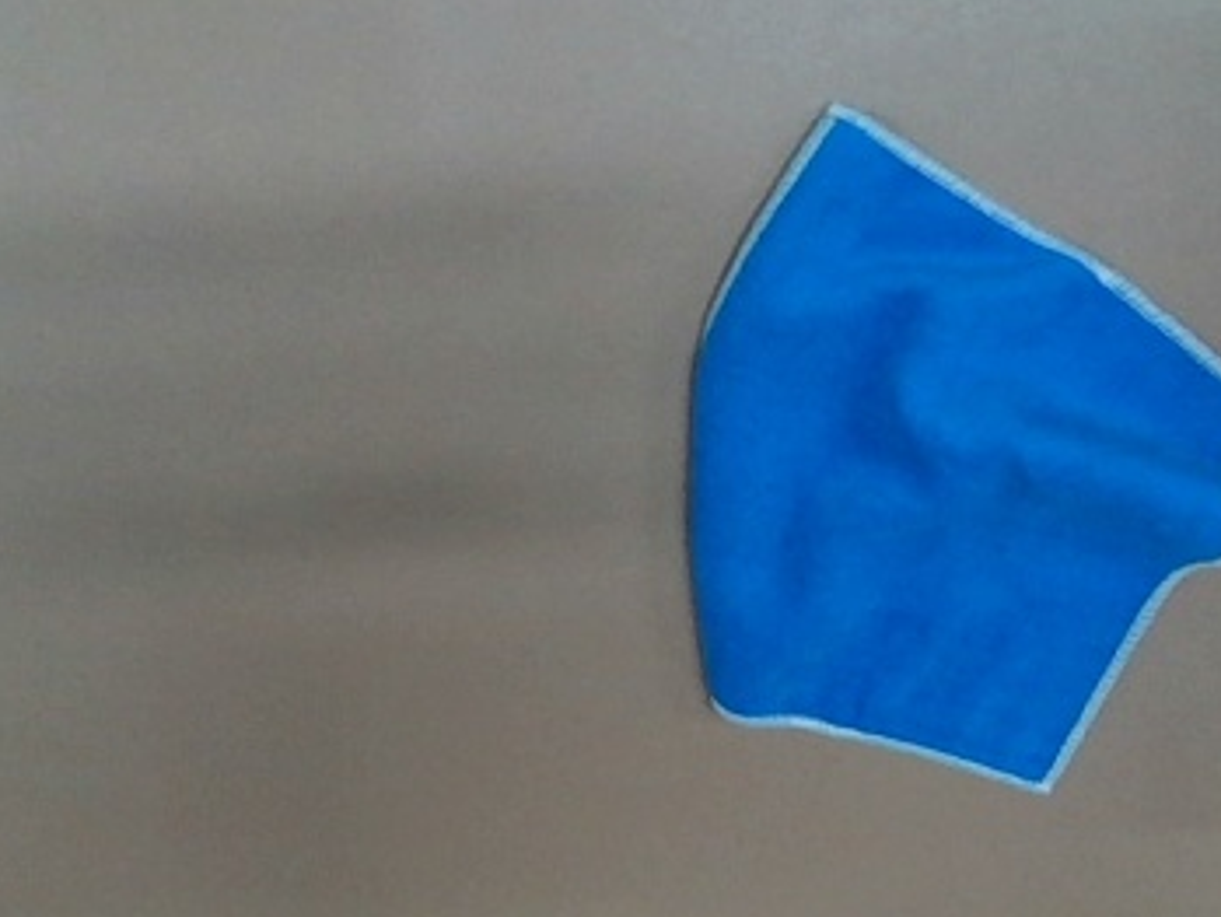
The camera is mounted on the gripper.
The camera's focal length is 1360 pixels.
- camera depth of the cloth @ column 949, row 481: 526 mm
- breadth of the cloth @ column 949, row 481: 218 mm
